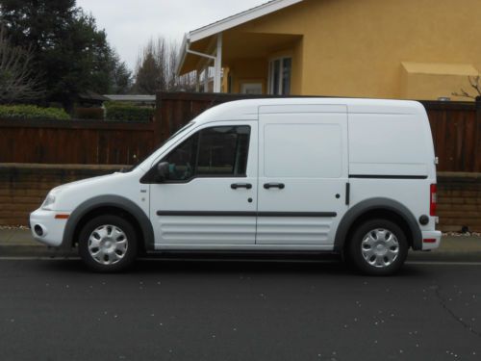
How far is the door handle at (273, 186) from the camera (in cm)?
809.4
